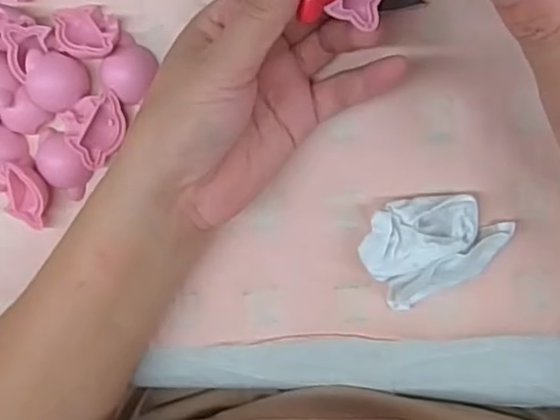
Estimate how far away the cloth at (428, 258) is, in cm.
30.1
